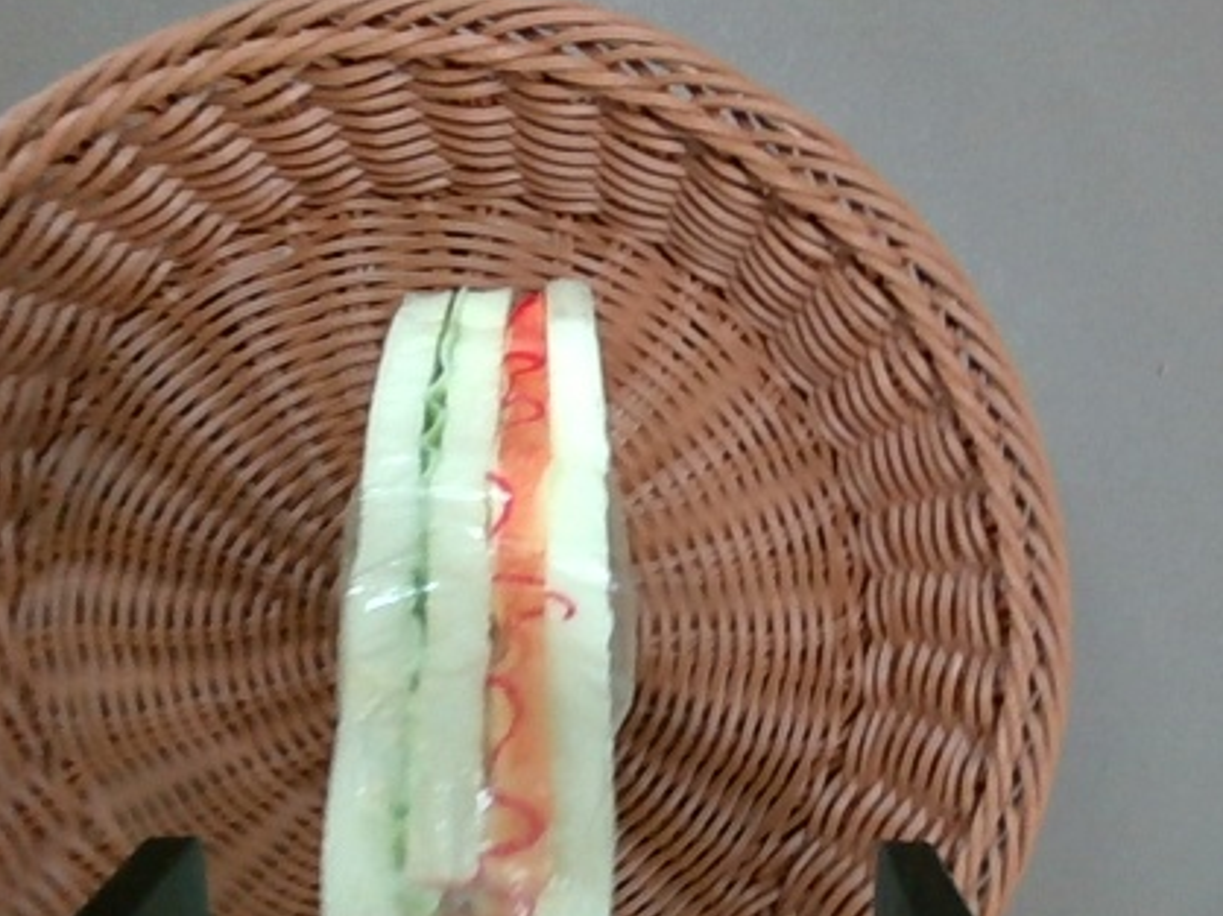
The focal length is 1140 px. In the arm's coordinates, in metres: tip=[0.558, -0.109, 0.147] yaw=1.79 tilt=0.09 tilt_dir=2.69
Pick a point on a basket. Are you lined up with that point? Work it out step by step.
Basket: pixel (45, 484)
Where the gripper would land: (551, 787)
Offset right in the image ≈ -0.129 m
Offset up in the image ≈ 0.045 m
Image right, in the arm's axes = (cos(yaw), sin(yaw)) = (cos(1.79), sin(1.79)) = (-0.217, 0.976)
Image up, in the arm's axes = (-sin(yaw), cos(yaw)) = (-0.976, -0.217)
Move = offset right · image right + offset up · image up = -0.129 · (-0.217, 0.976) + 0.045 · (-0.976, -0.217) = (-0.016, -0.136) m
Target = tip + move = (0.558, -0.109) + (-0.016, -0.136) = (0.542, -0.245) m
Length of the move = √((-0.016)² + (-0.136)²) = 0.137 m
Lined up (within 0.02 m)? 0.137 ≥ 0.02, so no
